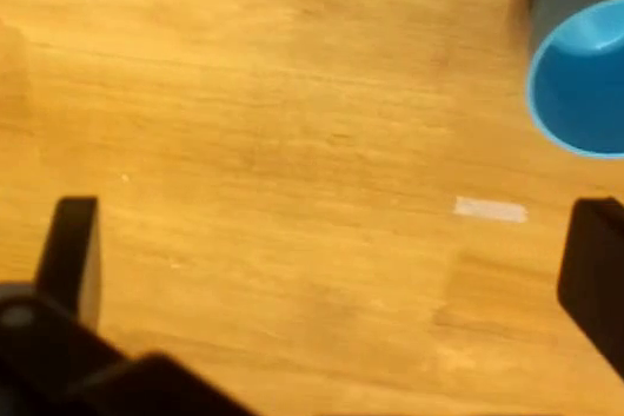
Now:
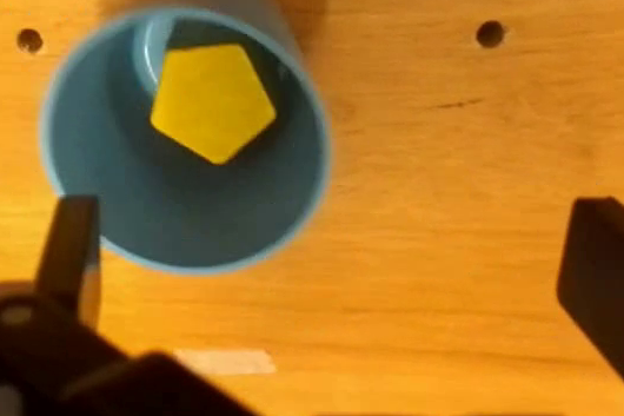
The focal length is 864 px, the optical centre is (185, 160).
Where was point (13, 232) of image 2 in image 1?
[368, 97]
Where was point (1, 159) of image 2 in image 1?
[381, 45]
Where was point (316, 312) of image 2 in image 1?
[575, 183]
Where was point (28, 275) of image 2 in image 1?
[371, 128]
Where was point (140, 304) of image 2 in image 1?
[449, 160]
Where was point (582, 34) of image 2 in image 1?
out of view
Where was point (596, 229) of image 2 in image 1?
on the gripper
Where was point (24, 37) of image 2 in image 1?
out of view
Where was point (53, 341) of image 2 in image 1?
on the gripper
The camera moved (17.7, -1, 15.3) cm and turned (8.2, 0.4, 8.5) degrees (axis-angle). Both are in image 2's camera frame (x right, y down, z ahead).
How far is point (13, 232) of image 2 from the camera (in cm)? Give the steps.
Match in image 1: (368, 97)
Lens distortion: small
With the camera's turn undone = (368, 97) rotated by (-8.2, -0.4, -8.5) degrees = (359, 195)
Disparity in x = 359 - 13 = 346 px
Pixels from centre = 359 - 185 = 174 px
Depth = (focal length × move right - pixels from centre × move ahead) / disparity = (864 × 17.7 - 174 × 15.3) / 346 = (15292.8 - 2662.2) / 346 = 12630.6 / 346 = 36.5 cm
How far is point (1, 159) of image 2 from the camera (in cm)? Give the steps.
Match in image 1: (381, 45)
Lens distortion: small
With the camera's turn undone = (381, 45) rotated by (-8.2, -0.4, -8.5) degrees = (363, 142)
Disparity in x = 363 - 1 = 362 px
Pixels from centre = 363 - 185 = 178 px
Depth = (focal length × move right - pixels from centre × move ahead) / disparity = (864 × 17.7 - 178 × 15.3) / 362 = (15292.8 - 2723.4) / 362 = 12569.4 / 362 = 34.7 cm
